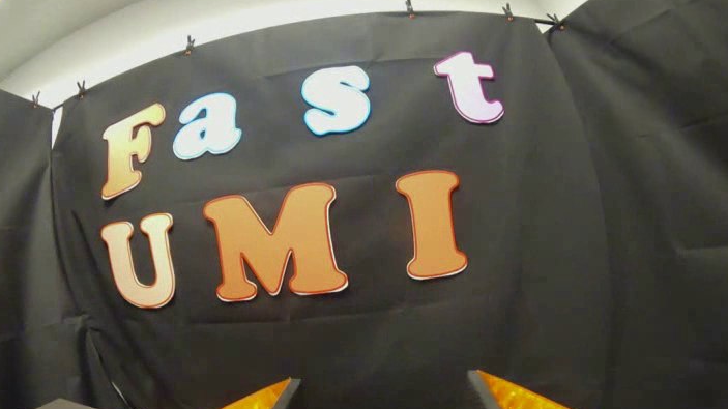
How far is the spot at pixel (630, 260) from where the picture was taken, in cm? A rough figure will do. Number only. 75
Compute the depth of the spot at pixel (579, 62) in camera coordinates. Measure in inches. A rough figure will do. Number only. 36
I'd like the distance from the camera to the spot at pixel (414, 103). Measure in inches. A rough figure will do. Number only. 38
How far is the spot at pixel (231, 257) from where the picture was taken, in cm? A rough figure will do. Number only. 91
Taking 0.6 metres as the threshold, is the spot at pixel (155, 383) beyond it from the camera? Yes
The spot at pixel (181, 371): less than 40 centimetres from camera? No
